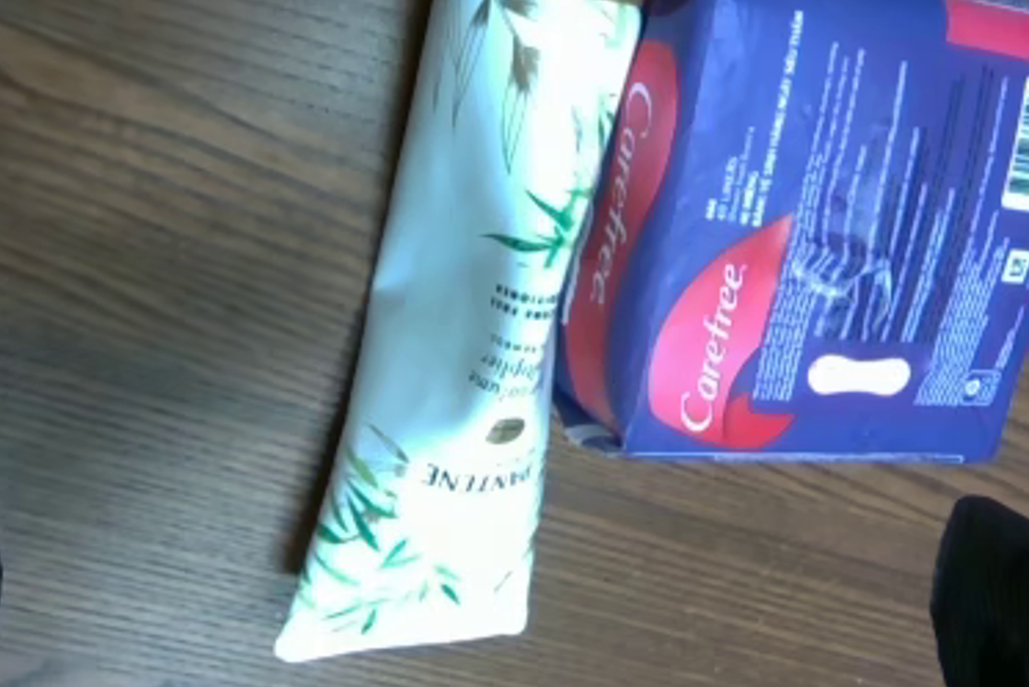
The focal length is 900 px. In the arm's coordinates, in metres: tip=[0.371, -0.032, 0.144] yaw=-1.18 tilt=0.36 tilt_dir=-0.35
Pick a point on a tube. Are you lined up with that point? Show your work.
Tube: at (423, 547)
Going straight down, the gripper lands at: (309, 251)
Gap right in the picture ≈ 0.025 m
Gap up in the picture ≈ -0.072 m
Picture right, in the arm's axes = (cos(yaw), sin(yaw)) = (cos(-1.18), sin(-1.18)) = (0.381, -0.925)
Picture up, in the arm's axes = (-sin(yaw), cos(yaw)) = (0.925, 0.381)
Move = gap right × picture right + gap up × picture up = 0.025 × (0.381, -0.925) + (-0.072) × (0.925, 0.381) = (-0.057, -0.051) m
Goal = tip + move = (0.371, -0.032) + (-0.057, -0.051) = (0.314, -0.083) m
Length of the move = √((-0.057)² + (-0.051)²) = 0.076 m
Lined up (within 0.02 m)? 0.076 ≥ 0.02, so no
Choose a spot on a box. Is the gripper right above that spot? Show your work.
Box: at (801, 307)
Going straight down, the gripper lands at: (309, 251)
Gap right in the picture ≈ 0.109 m
Gap up in the picture ≈ -0.007 m
Picture right, in the arm's axes = (cos(yaw), sin(yaw)) = (cos(-1.18), sin(-1.18)) = (0.381, -0.925)
Picture up, in the arm's axes = (-sin(yaw), cos(yaw)) = (0.925, 0.381)
Move = gap right × picture right + gap up × picture up = 0.109 × (0.381, -0.925) + (-0.007) × (0.925, 0.381) = (0.035, -0.103) m
Goal = tip + move = (0.371, -0.032) + (0.035, -0.103) = (0.406, -0.135) m
Length of the move = √(0.035² + (-0.103)²) = 0.109 m
Lined up (within 0.02 m)? 0.109 ≥ 0.02, so no
